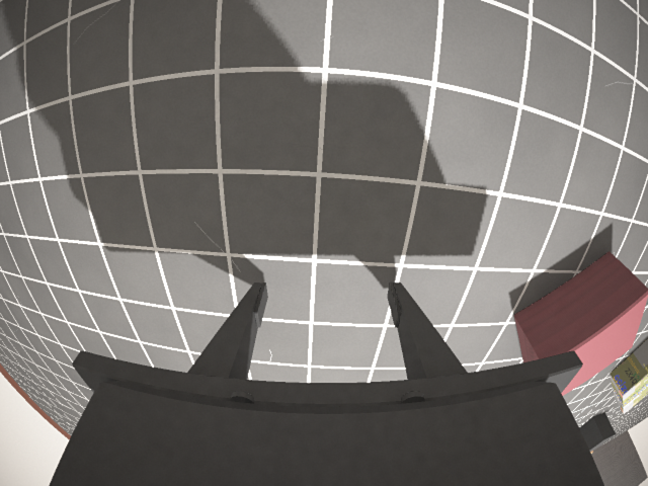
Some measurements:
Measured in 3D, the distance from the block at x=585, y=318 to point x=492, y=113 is 3.6 inches.
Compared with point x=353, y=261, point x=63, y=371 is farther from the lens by 2.6 inches.
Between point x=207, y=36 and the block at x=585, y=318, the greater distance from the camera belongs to the block at x=585, y=318.
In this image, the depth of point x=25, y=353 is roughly 6.5 inches.
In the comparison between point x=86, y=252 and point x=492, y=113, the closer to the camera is point x=492, y=113.
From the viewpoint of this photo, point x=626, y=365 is 5.8 inches away.
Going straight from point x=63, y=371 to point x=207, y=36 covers 10.7 inches.
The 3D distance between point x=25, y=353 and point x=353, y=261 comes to 12.6 inches.
